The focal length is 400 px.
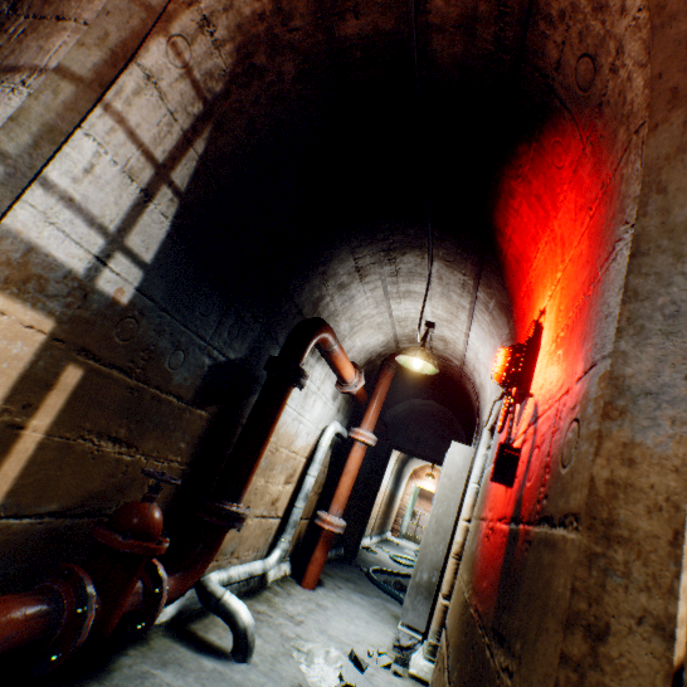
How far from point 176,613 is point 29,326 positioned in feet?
7.23

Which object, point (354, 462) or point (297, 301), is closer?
point (297, 301)

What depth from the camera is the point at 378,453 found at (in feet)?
26.6

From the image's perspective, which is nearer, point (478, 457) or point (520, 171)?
point (520, 171)

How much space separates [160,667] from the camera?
2157mm

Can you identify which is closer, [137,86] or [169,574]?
[137,86]

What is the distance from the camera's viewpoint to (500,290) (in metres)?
2.86

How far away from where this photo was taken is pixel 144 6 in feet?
4.86

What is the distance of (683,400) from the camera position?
614 mm

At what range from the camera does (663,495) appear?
58cm

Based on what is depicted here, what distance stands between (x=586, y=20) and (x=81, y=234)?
1.88m

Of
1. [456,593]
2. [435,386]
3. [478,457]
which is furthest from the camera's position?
[435,386]

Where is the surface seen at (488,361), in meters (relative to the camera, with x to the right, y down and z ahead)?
(1.42, 0.18, 3.82)

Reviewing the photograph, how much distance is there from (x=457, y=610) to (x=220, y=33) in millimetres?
2878

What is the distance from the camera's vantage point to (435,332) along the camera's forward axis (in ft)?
15.1

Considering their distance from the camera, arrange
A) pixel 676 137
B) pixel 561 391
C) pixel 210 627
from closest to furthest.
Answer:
1. pixel 676 137
2. pixel 561 391
3. pixel 210 627

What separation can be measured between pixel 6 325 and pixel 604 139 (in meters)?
2.05

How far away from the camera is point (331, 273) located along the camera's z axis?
11.0ft

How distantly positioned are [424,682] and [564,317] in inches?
130

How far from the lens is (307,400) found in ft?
13.1

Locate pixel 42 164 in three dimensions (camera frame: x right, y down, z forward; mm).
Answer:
(-965, -577, 1348)

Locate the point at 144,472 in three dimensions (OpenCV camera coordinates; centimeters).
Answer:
(-100, 65, 209)

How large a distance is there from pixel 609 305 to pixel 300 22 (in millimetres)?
1794
